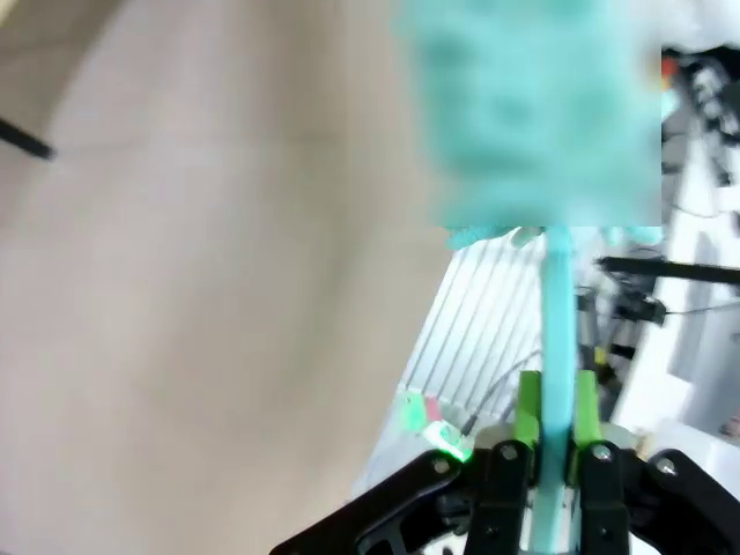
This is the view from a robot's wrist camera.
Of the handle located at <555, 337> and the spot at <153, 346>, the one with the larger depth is the spot at <153, 346>.
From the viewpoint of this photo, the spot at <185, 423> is 295 millimetres away.
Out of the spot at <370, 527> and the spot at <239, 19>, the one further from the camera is the spot at <239, 19>.
